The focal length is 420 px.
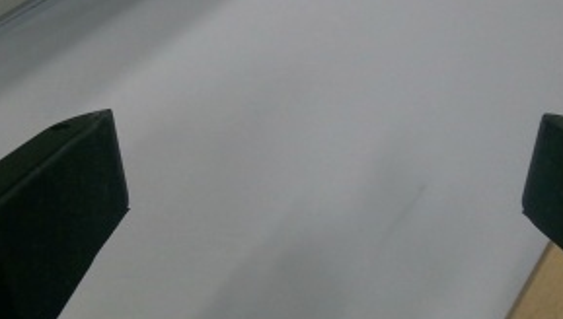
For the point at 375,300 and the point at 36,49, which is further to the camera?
the point at 36,49

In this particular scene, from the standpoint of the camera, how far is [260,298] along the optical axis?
14.3cm

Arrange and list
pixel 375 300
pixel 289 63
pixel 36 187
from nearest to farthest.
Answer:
1. pixel 36 187
2. pixel 375 300
3. pixel 289 63

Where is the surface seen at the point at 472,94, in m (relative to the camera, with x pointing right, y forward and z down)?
(0.084, 0.181, -0.029)

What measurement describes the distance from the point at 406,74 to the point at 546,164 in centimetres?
11.0

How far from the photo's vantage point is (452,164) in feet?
0.54

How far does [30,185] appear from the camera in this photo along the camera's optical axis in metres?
0.07

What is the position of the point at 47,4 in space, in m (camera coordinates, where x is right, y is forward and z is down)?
(-0.123, 0.222, -0.082)

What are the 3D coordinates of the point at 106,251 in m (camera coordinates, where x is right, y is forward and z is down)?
(-0.062, 0.154, 0.033)

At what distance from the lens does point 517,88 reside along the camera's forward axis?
0.18 metres

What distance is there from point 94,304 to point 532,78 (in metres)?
0.20

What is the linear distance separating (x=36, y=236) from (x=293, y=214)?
0.324 feet

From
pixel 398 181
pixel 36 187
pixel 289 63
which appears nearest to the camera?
pixel 36 187

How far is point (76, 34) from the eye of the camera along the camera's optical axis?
8.28 inches

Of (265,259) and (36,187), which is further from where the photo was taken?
(265,259)

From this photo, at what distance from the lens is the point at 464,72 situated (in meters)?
0.19

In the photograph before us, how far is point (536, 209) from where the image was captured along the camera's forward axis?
8.9cm

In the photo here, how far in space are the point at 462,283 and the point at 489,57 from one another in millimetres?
108

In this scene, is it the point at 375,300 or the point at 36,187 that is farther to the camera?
the point at 375,300

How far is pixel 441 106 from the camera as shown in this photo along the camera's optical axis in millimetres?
179

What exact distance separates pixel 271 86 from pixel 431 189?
8.1 centimetres

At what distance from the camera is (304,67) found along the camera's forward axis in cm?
19.3
